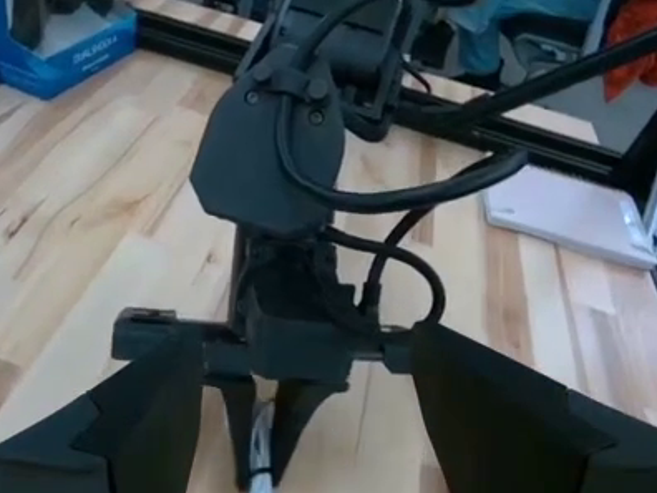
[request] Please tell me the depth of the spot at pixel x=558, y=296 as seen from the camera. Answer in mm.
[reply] 531
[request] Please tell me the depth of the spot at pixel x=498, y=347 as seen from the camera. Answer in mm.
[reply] 461
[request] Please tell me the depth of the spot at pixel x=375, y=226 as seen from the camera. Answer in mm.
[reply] 531
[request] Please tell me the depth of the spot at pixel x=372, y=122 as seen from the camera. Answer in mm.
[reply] 290
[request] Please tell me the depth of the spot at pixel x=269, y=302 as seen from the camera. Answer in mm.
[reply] 262
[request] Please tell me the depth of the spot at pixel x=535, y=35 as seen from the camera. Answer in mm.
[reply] 2157
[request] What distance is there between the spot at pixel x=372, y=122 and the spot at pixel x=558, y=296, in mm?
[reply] 327
